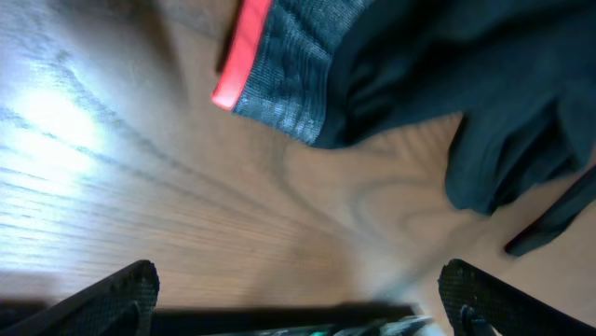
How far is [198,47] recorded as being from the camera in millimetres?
118

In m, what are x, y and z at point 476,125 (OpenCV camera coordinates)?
(0.138, -0.034, 0.236)

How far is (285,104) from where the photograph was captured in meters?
0.120

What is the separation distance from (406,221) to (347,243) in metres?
0.072

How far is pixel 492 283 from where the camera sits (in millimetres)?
74

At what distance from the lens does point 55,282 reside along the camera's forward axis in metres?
0.167

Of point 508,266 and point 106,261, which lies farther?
point 508,266

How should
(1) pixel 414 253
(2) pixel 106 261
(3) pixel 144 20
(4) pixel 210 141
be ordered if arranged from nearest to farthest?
1. (3) pixel 144 20
2. (4) pixel 210 141
3. (2) pixel 106 261
4. (1) pixel 414 253

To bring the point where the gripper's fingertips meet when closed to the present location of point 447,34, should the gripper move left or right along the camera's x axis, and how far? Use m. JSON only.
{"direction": "right", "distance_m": 0.079}

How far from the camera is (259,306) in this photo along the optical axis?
30.0 centimetres

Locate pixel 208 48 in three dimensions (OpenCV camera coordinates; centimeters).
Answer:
(-3.7, -4.8, 12.0)

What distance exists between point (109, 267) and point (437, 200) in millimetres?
288

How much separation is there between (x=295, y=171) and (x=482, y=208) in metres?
0.243

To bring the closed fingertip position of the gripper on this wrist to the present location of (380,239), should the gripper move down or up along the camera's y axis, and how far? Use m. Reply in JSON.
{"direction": "down", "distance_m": 0.040}

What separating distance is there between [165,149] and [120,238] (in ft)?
0.210

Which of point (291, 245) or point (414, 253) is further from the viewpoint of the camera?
point (414, 253)

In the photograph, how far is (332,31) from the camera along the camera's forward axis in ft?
0.430

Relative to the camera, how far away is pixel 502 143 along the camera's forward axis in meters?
0.260

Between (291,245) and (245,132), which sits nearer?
(245,132)

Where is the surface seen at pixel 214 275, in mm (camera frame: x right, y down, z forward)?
(-65, 81, 229)

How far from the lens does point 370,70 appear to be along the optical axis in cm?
14.8

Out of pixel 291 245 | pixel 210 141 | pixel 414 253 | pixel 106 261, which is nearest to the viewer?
pixel 210 141

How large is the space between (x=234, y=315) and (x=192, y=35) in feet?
0.837

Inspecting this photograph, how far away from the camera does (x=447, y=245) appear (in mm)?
429

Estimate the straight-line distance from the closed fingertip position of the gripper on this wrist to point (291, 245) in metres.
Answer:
0.154

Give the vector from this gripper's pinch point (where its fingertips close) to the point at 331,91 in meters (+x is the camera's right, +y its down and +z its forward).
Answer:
(0.015, -0.068, 0.042)
